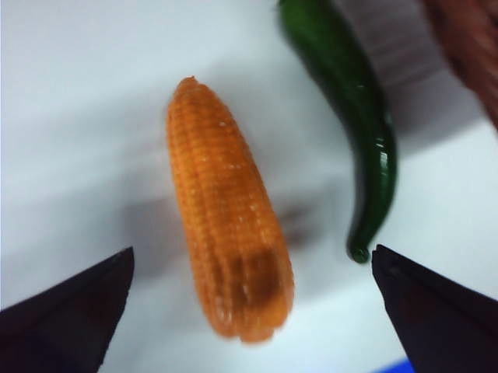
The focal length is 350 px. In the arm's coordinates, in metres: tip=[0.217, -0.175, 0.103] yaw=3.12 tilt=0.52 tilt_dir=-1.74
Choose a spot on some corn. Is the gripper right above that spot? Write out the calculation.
Corn: at (237, 250)
Where the gripper would land: (249, 255)
Error right in the picture ≈ -0.005 m
Error up in the picture ≈ 0.002 m
Picture right, in the arm's axes = (cos(yaw), sin(yaw)) = (cos(3.12), sin(3.12)) = (-1.000, 0.022)
Picture up, in the arm's axes = (-sin(yaw), cos(yaw)) = (-0.022, -1.000)
Move = error right * picture right + error up * picture up = -0.005 * (-1.000, 0.022) + 0.002 * (-0.022, -1.000) = (0.005, -0.002) m
Goal = tip + move = (0.217, -0.175) + (0.005, -0.002) = (0.222, -0.177) m
Length of the move = sqrt(0.005^2 + (-0.002)^2) = 0.005 m
Lined up (within 0.02 m)? 0.005 < 0.02, so yes
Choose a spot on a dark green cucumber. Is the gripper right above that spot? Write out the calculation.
Dark green cucumber: at (322, 38)
Where the gripper would land: (249, 255)
Error right in the picture ≈ 0.041 m
Error up in the picture ≈ 0.117 m
Picture right, in the arm's axes = (cos(yaw), sin(yaw)) = (cos(3.12), sin(3.12)) = (-1.000, 0.022)
Picture up, in the arm's axes = (-sin(yaw), cos(yaw)) = (-0.022, -1.000)
Move = error right * picture right + error up * picture up = 0.041 * (-1.000, 0.022) + 0.117 * (-0.022, -1.000) = (-0.044, -0.116) m
Goal = tip + move = (0.217, -0.175) + (-0.044, -0.116) = (0.173, -0.291) m
Length of the move = sqrt((-0.044)^2 + (-0.116)^2) = 0.124 m
Lined up (within 0.02 m)? 0.124 >= 0.02, so no
